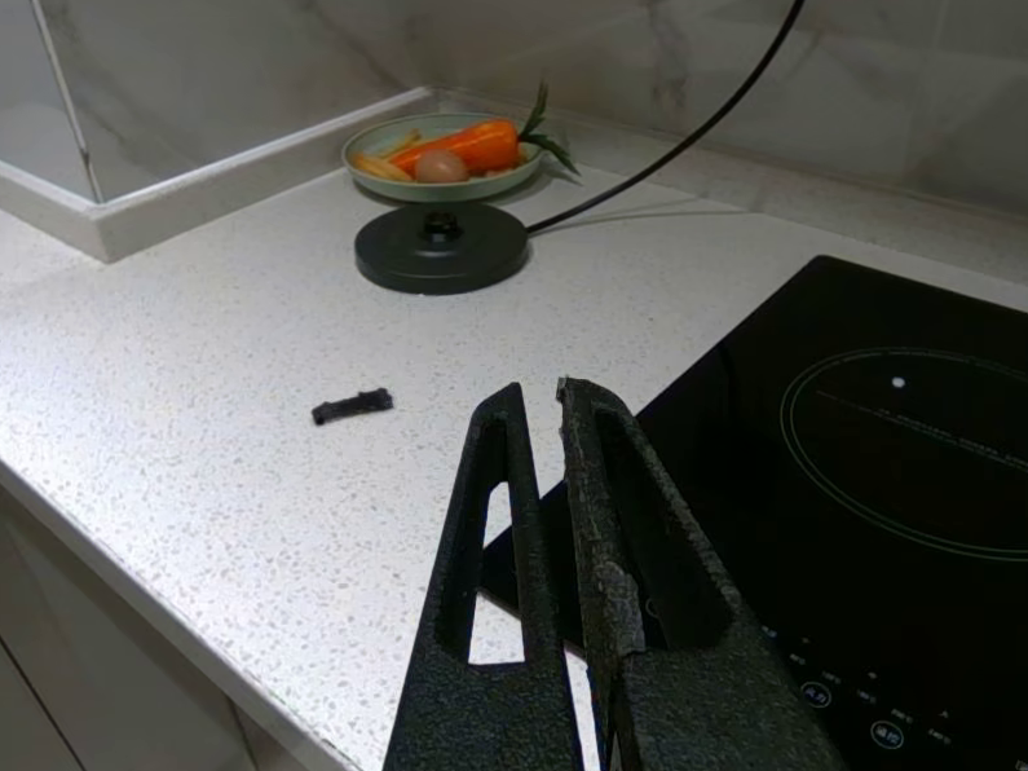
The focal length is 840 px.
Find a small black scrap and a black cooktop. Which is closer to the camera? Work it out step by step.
Small black scrap: at (375, 400), depth ~ 52.6 cm
Black cooktop: at (989, 488), depth ~ 44.5 cm
Comparison: 44.5 < 52.6
Closer: black cooktop
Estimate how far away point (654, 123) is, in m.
0.773
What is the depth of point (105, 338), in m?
0.599
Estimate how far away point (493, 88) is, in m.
0.875
